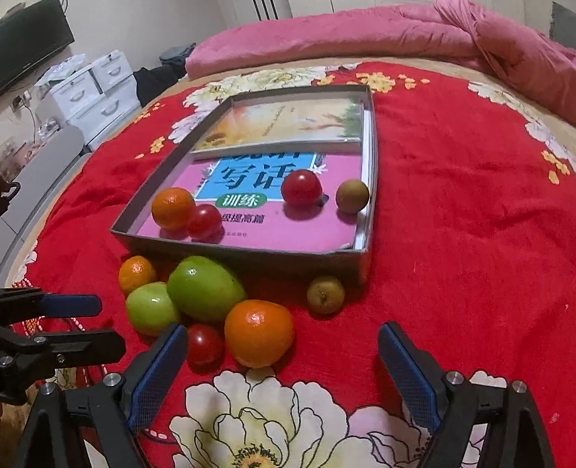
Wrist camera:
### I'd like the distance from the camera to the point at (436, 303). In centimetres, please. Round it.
Roughly 13cm.

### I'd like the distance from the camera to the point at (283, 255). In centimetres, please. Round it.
Roughly 15cm.

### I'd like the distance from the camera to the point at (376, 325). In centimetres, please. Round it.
Roughly 14cm.

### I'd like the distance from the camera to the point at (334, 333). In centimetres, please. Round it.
Roughly 14cm.

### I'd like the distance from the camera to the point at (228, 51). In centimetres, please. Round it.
Roughly 65cm.

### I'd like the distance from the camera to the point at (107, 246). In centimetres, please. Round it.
Roughly 23cm.

